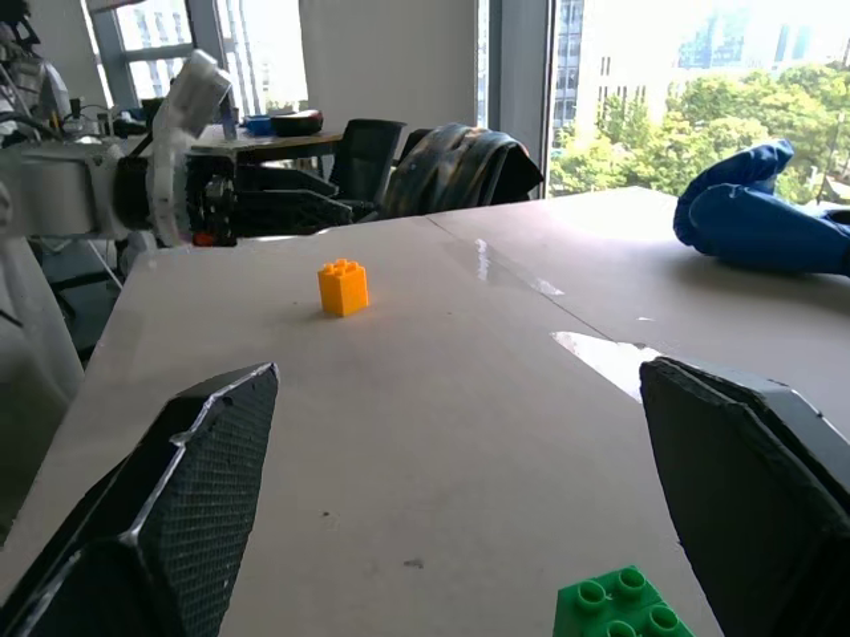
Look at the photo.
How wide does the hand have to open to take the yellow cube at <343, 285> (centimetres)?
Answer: 4 centimetres
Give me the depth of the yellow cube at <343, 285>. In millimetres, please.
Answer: 468 millimetres
